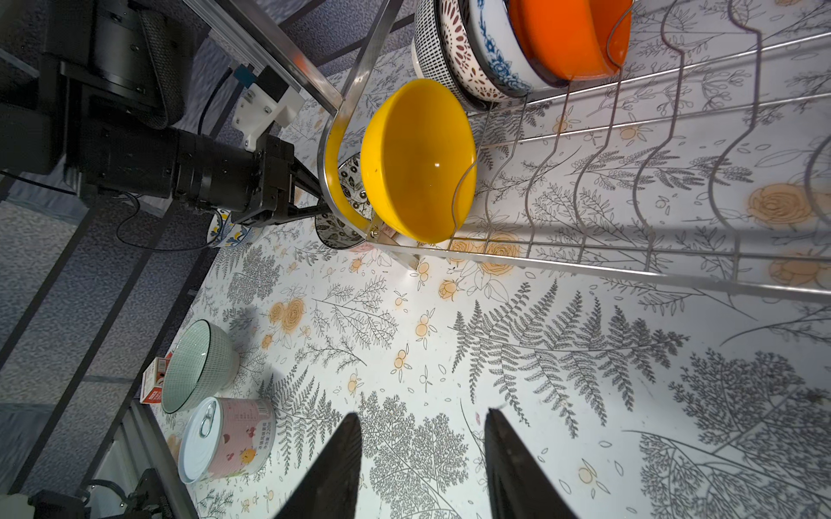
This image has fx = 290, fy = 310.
Should the camera swing right or left to bring the dish rack at pixel (x=549, y=219) toward the centre of the view? right
If a curtain were drawn across the photo starting from the left edge, would the dish rack at pixel (x=549, y=219) be hidden before the centre is? no
